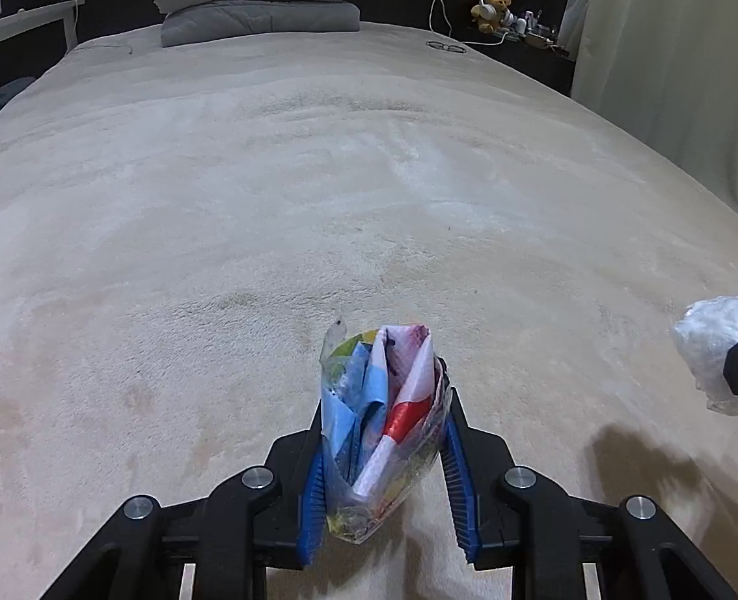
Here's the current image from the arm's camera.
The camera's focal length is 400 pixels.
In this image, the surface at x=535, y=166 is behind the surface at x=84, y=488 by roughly 0.307 meters.
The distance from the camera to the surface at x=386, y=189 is 0.325 meters.
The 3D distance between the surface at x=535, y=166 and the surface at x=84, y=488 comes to 0.517 meters.
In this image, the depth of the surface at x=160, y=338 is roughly 0.194 meters.
